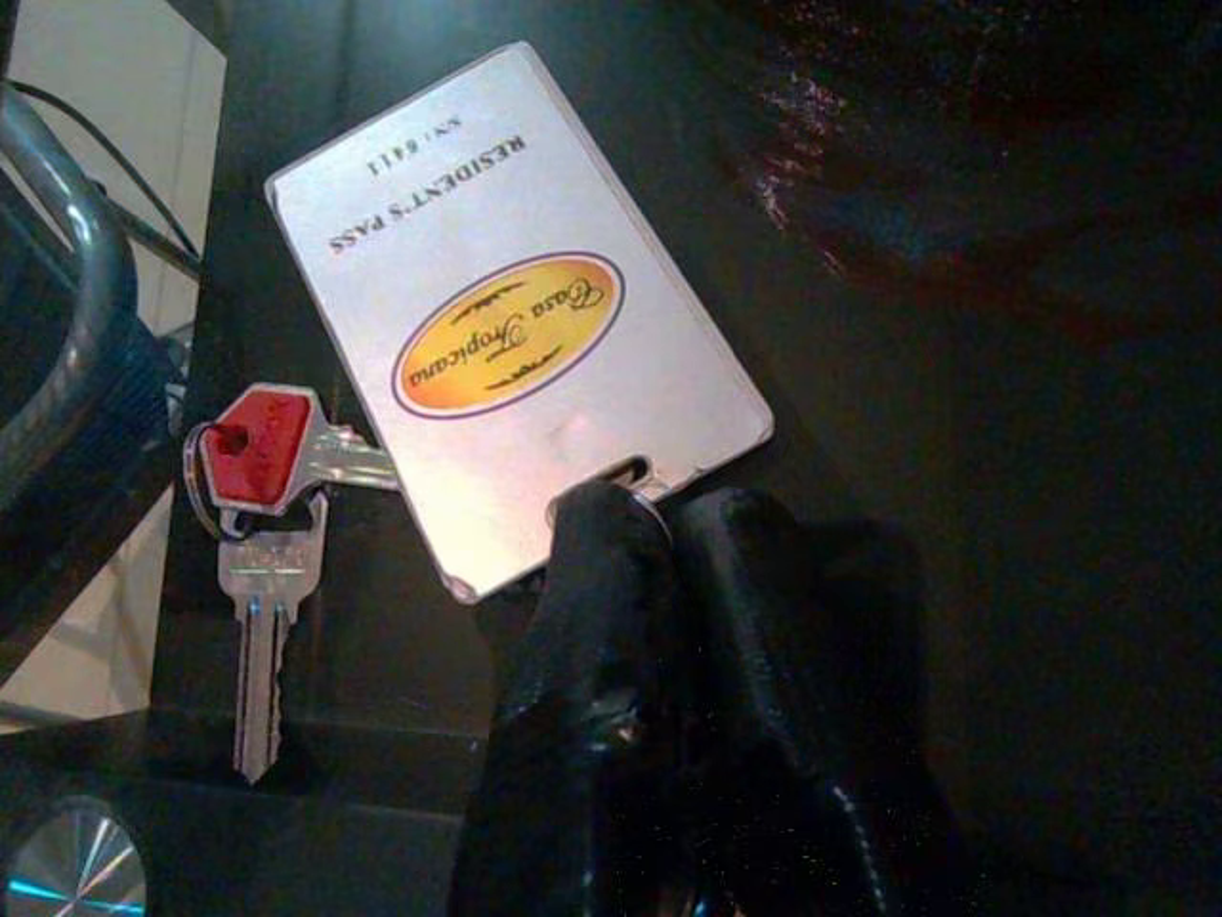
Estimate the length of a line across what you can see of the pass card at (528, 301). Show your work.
Real size ≈ 5.6 cm
Edge pixels: (359, 394), (654, 233)
Apparent size = √((654 − 359)² + (394 − 233)²) = 336 px
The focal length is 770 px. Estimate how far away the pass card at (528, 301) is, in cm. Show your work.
Depth = focal length × real size ÷ apparent size = 770 × 5.6 ÷ 336 = 12.8 cm
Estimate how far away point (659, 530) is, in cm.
8.8
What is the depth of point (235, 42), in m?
0.212
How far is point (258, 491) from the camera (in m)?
0.124
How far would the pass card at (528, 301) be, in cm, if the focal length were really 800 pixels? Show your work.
Depth = focal length × real size ÷ apparent size = 800 × 5.6 ÷ 336 = 13.3 cm
